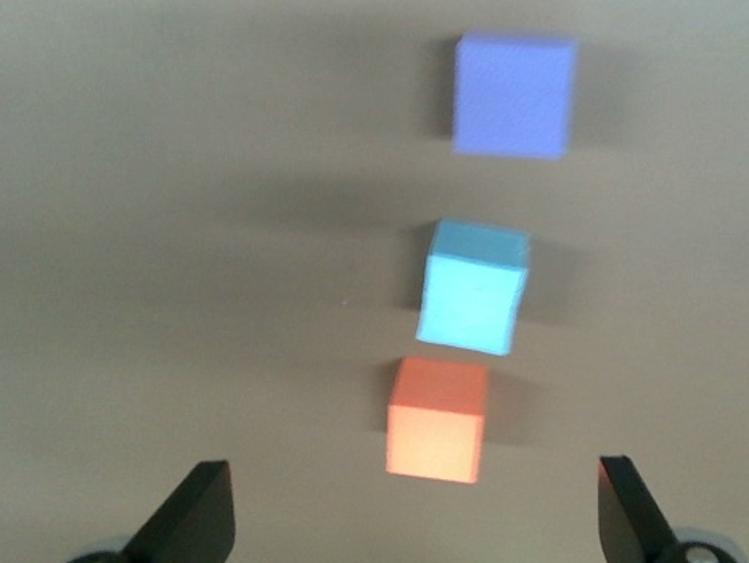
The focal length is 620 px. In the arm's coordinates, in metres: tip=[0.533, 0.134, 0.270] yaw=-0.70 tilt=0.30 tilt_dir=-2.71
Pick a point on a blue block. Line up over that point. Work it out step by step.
Blue block: pixel (476, 272)
Where the gripper would land: (489, 180)
Gap right in the picture ~ -0.004 m
Gap up in the picture ~ -0.042 m
Picture right, in the arm's axes = (cos(yaw), sin(yaw)) = (cos(-0.70), sin(-0.70)) = (0.765, -0.644)
Picture up, in the arm's axes = (-sin(yaw), cos(yaw)) = (0.644, 0.765)
Move = gap right * picture right + gap up * picture up = -0.004 * (0.765, -0.644) + (-0.042) * (0.644, 0.765) = (-0.030, -0.030) m
New position = tip + move = (0.533, 0.134) + (-0.030, -0.030) = (0.503, 0.104) m
Distance to move = sqrt((-0.030)**2 + (-0.030)**2) = 0.042 m
Lined up before moving (within 0.02 m)? 0.042 >= 0.02, so no
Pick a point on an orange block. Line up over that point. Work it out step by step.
Orange block: pixel (437, 407)
Where the gripper would land: (489, 180)
Gap right in the picture ~ -0.031 m
Gap up in the picture ~ -0.146 m
Picture right, in the arm's axes = (cos(yaw), sin(yaw)) = (cos(-0.70), sin(-0.70)) = (0.765, -0.644)
Picture up, in the arm's axes = (-sin(yaw), cos(yaw)) = (0.644, 0.765)
Move = gap right * picture right + gap up * picture up = -0.031 * (0.765, -0.644) + (-0.146) * (0.644, 0.765) = (-0.118, -0.092) m
New position = tip + move = (0.533, 0.134) + (-0.118, -0.092) = (0.415, 0.042) m
Distance to move = sqrt((-0.118)**2 + (-0.092)**2) = 0.150 m
Lined up before moving (within 0.02 m)? 0.150 >= 0.02, so no
